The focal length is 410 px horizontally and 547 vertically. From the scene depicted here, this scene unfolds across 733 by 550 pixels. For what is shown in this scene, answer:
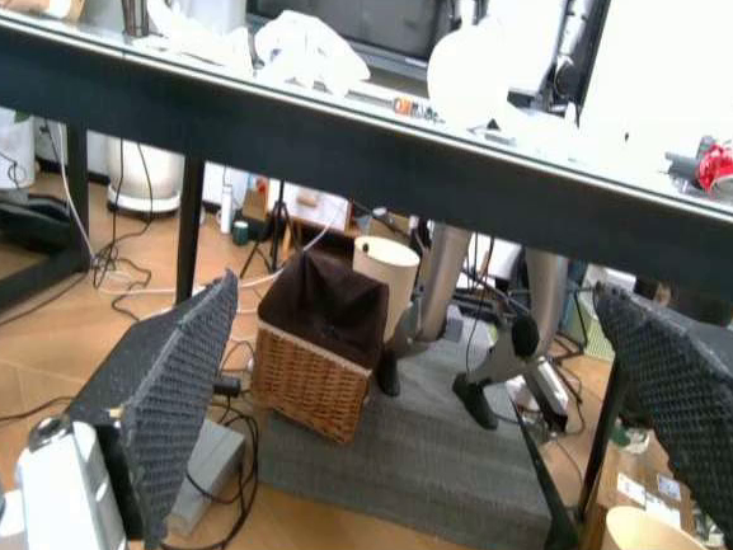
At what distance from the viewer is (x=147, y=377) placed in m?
0.074

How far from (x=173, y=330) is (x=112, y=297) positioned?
5.981ft

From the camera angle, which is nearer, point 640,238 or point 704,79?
point 640,238

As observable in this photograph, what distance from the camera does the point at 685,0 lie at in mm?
2273

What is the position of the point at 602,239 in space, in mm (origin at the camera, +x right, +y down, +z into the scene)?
(162, -18, 278)

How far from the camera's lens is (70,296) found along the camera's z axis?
1575 mm

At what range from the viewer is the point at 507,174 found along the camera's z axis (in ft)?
0.878

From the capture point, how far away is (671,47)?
2.328m

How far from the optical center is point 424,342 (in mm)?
1136

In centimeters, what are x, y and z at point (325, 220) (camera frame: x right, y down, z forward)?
(-22.9, -23.6, 236.4)

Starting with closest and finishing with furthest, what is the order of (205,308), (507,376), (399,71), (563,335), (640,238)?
1. (205,308)
2. (640,238)
3. (507,376)
4. (563,335)
5. (399,71)

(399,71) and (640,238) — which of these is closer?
(640,238)

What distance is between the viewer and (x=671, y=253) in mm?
277

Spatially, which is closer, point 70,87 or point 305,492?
point 70,87

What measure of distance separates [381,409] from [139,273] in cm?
125.7

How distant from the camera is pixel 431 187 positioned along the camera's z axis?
10.93 inches

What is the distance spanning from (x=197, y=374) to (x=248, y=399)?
1.319 m

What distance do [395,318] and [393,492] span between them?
19.56 inches

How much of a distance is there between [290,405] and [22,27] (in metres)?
0.896

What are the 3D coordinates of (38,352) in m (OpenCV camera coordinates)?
(-1.027, 0.182, 1.286)

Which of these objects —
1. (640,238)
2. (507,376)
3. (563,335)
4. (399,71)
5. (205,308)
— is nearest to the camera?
(205,308)

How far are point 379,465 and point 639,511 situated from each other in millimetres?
593

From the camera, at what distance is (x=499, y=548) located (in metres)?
1.040
